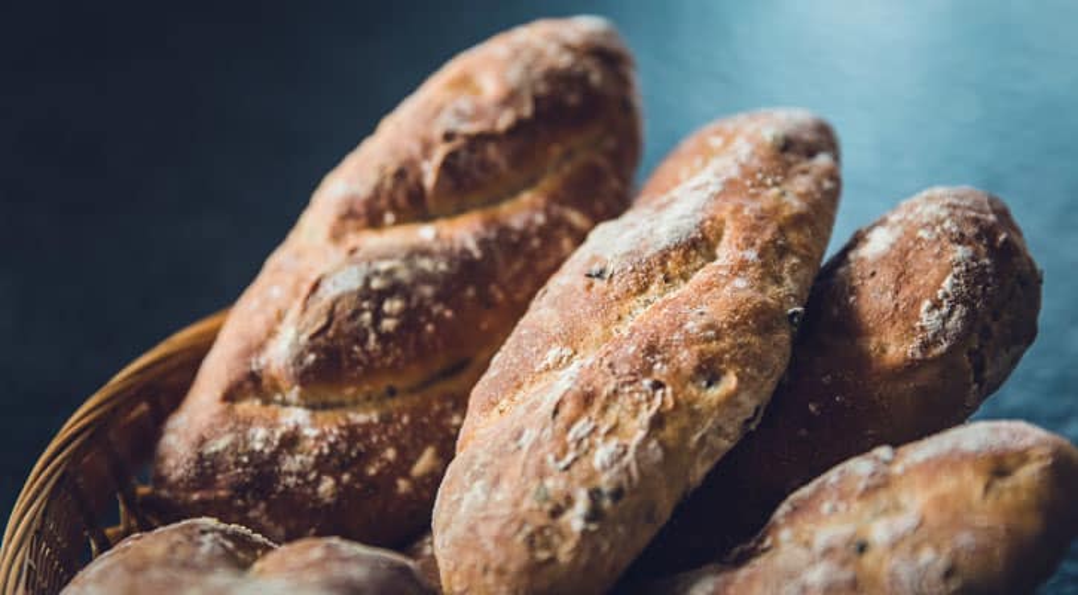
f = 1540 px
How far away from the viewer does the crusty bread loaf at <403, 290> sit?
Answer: 43.9cm.
